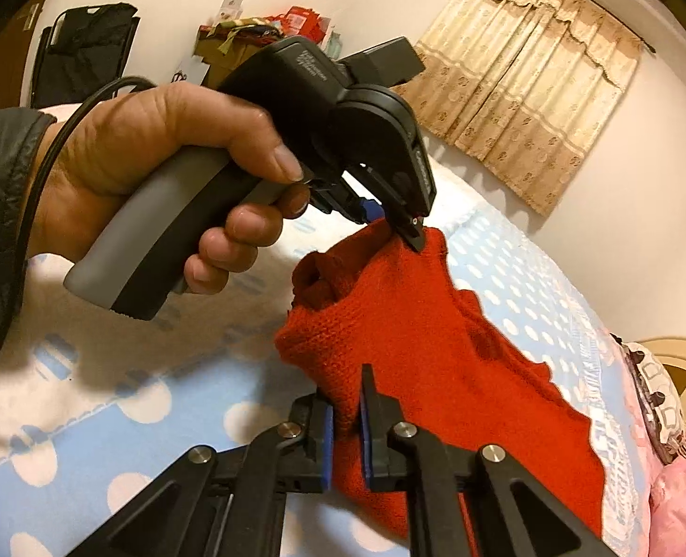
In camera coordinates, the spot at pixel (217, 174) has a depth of 10.6 centimetres.
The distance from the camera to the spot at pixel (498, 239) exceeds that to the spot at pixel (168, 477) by 61.5 centimetres.
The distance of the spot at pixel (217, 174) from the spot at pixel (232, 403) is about 10.5 centimetres.
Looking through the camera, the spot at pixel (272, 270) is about 20.9 centimetres away.
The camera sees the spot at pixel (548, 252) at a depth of 165.7 centimetres.
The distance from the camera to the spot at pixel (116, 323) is 11.9 centimetres.
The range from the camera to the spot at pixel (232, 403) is 12.5 centimetres.
